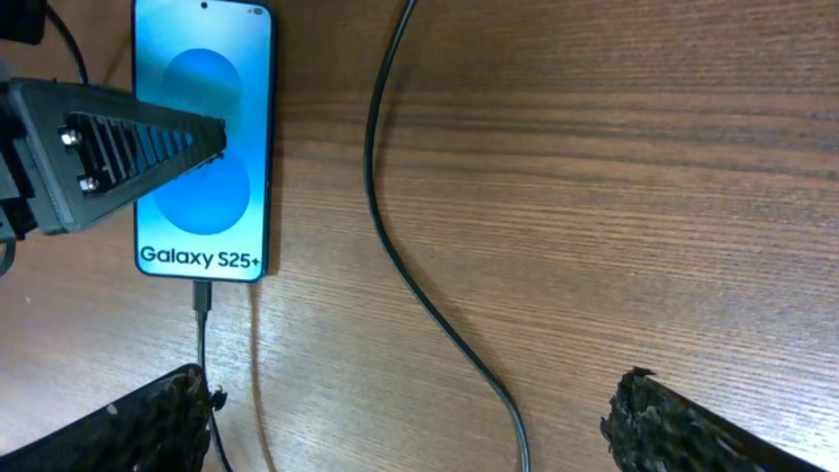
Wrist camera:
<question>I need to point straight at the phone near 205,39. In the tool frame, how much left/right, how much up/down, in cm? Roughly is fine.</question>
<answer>Left 12 cm; up 7 cm.</answer>
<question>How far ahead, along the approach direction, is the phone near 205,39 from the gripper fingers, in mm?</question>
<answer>194 mm.</answer>
